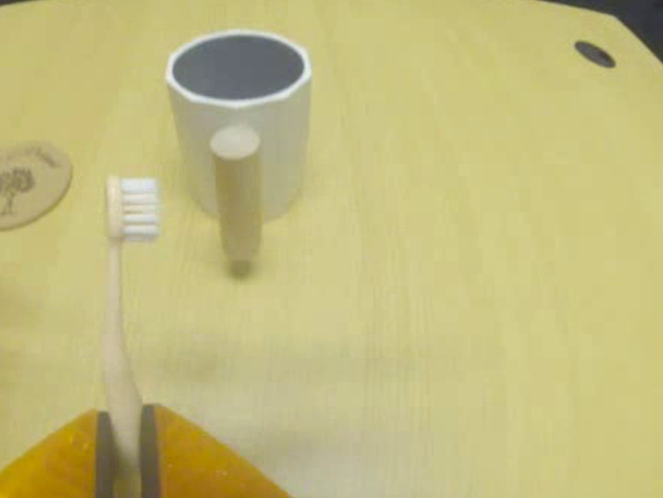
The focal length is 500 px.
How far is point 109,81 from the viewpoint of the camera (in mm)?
341

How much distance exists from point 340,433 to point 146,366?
8.7 cm

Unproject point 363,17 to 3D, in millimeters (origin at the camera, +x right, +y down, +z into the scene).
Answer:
(54, -255, 461)

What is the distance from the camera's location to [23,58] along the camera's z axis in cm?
37.1

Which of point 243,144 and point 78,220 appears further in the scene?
point 78,220

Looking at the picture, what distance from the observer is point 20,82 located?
33.8 centimetres

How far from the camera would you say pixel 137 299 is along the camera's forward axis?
0.213 m

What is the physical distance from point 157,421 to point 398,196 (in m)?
0.194

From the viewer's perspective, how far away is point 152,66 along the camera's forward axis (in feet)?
1.183

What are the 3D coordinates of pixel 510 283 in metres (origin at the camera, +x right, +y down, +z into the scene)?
(0.096, 0.019, 0.249)

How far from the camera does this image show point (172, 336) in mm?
204

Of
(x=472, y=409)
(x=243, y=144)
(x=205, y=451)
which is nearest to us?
(x=205, y=451)

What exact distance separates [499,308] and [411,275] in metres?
0.050

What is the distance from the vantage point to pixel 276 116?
0.651 ft

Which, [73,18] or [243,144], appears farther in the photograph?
[73,18]

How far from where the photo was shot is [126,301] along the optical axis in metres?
0.211

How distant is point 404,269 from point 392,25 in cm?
33.6

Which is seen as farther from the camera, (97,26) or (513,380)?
(97,26)

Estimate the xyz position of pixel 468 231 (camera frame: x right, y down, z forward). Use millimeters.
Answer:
(77, -10, 268)

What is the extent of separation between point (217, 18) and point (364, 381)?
40.1 centimetres

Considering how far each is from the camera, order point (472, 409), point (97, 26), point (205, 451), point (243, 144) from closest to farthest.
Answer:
1. point (205, 451)
2. point (243, 144)
3. point (472, 409)
4. point (97, 26)

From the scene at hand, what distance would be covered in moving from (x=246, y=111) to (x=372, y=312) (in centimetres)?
11.1

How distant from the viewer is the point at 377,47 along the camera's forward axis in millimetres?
416
